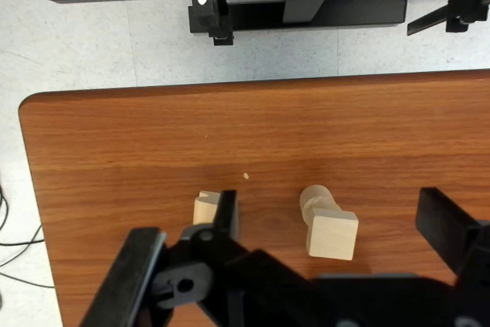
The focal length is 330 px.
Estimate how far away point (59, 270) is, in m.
0.316
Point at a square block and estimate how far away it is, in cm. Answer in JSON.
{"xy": [332, 233], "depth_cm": 23.5}
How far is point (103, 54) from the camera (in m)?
1.012
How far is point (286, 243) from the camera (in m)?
0.308
